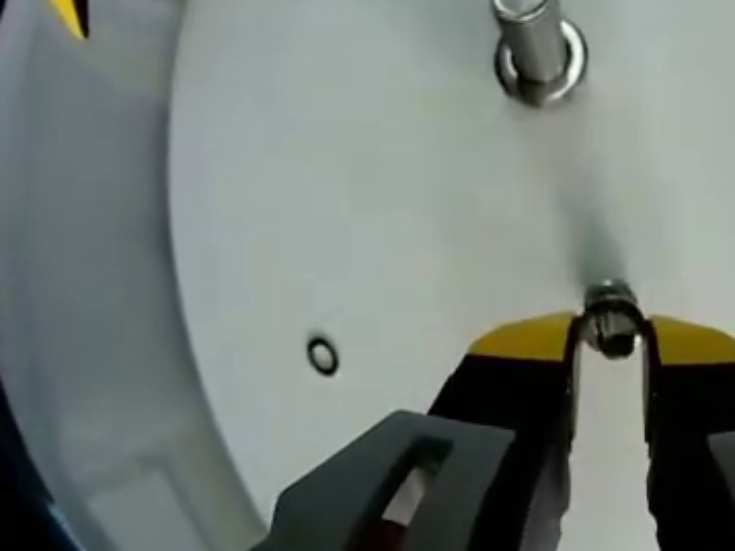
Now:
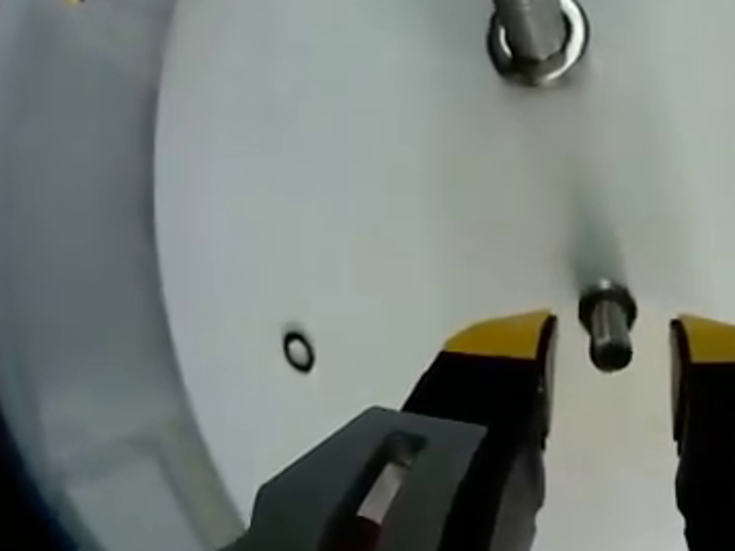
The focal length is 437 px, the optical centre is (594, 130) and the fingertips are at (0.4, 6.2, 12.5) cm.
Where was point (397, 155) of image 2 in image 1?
[410, 170]
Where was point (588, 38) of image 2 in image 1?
[587, 58]
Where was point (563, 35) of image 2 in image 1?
[565, 59]
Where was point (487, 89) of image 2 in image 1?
[493, 107]
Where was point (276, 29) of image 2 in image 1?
[284, 50]
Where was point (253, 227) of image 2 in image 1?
[272, 239]
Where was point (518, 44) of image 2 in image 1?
[525, 68]
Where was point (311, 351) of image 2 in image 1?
[335, 356]
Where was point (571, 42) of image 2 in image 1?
[572, 64]
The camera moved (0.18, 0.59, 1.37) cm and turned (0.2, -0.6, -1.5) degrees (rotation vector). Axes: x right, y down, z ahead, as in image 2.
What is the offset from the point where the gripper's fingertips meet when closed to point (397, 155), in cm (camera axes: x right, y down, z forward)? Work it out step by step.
Match in image 1: (410, 170)
Lens distortion: too large to triangulate
Depth ≈ 15.6 cm
Right of the camera ≈ -7.6 cm
Down from the camera ≈ 1.0 cm
From the fingertips = (right, down, depth) - fingertips = (-7.6, 1.0, 15.6) - (0.4, 6.2, 12.5) = (-8.0, -5.2, 3.1) cm
Between the fingers? no
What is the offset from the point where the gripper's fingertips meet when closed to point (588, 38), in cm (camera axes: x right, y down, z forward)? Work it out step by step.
Match in image 1: (587, 58)
Lens distortion: too large to triangulate
Depth ≈ 15.0 cm
Right of the camera = (x - centre x) * depth / focal length = (588 - 594) * 15.0 / 437 = -0.2 cm
Down from the camera = (y - centre y) * depth / focal length = (38 - 130) * 15.0 / 437 = -3.2 cm
From the fingertips = (right, down, depth) - fingertips = (-0.2, -3.2, 15.0) - (0.4, 6.2, 12.5) = (-0.6, -9.4, 2.5) cm
Between the fingers? no
